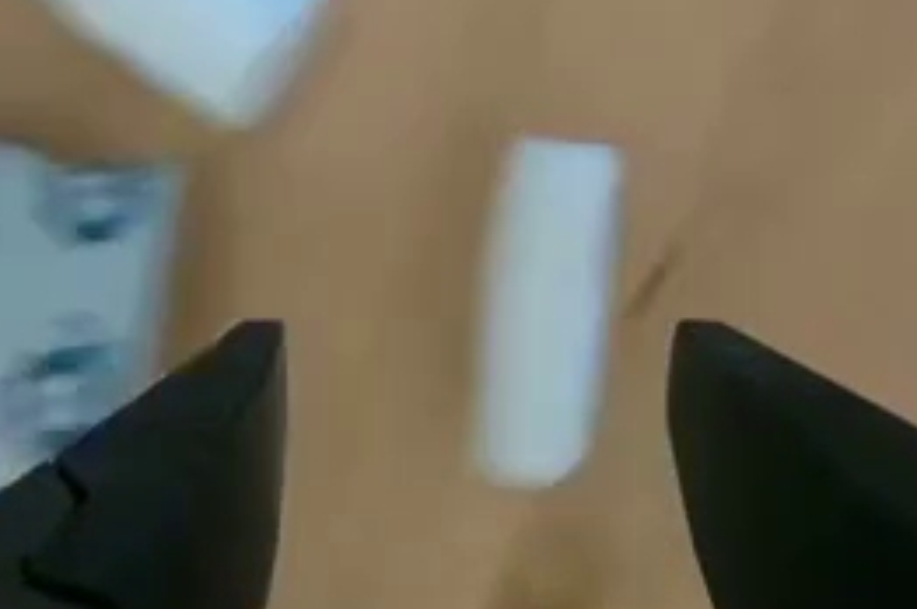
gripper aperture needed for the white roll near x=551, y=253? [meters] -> It measures about 0.027 m.
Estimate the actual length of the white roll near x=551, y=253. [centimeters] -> 7.7 cm or so.
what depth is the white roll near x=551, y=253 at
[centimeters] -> About 25.1 cm.
